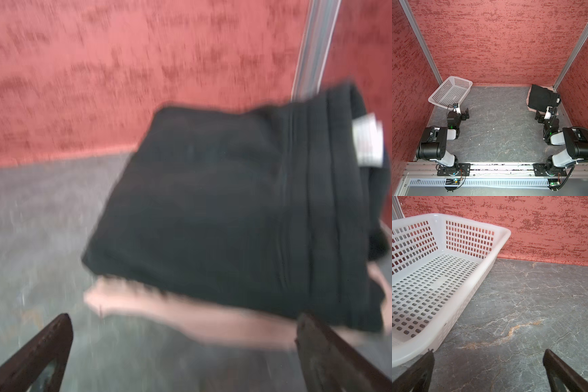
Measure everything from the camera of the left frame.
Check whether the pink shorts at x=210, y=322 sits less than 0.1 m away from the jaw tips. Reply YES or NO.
YES

